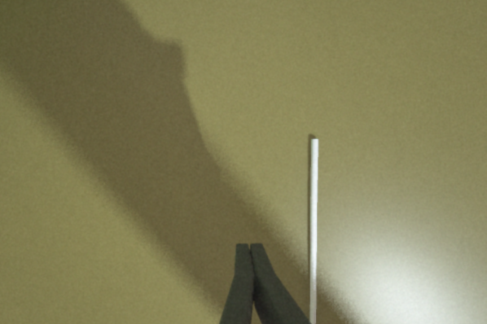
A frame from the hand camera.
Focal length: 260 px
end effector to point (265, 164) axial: 5 centimetres
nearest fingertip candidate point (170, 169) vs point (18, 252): point (170, 169)
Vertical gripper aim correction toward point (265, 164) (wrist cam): up
